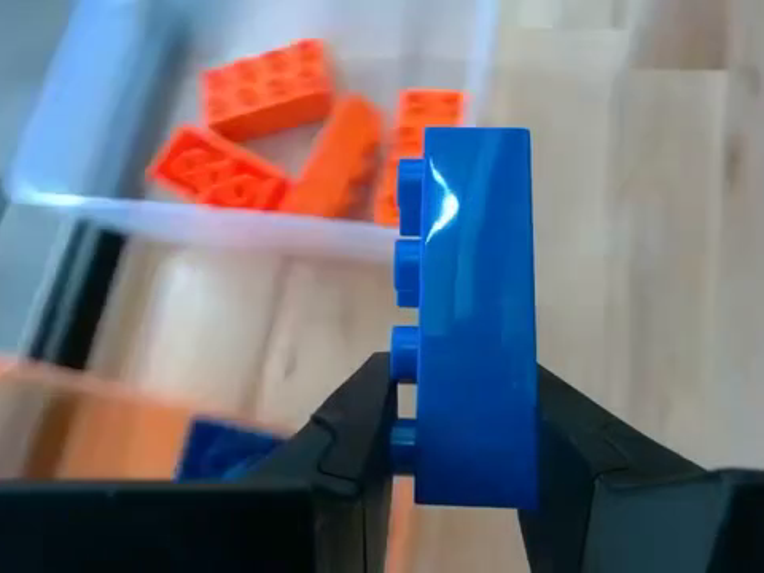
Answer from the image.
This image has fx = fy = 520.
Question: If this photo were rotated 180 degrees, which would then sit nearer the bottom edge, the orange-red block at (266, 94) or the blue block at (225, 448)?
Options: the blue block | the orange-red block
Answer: the orange-red block

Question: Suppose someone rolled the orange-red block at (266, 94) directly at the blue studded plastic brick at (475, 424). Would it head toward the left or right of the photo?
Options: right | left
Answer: right

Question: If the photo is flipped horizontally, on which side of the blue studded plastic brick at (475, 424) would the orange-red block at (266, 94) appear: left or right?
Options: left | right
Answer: right

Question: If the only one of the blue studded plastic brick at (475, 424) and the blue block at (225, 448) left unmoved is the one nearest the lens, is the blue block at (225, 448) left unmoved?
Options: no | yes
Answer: no

